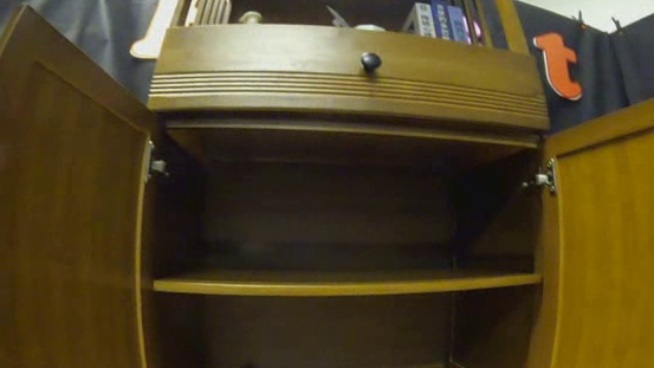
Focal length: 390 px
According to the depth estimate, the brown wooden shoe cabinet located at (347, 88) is 432mm from the camera.
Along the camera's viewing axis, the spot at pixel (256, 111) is 422mm out.
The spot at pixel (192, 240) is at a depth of 617mm.
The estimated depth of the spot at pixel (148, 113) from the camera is 396mm.
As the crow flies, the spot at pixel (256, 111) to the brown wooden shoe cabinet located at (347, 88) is 110mm.
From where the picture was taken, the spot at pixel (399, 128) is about 449mm away.
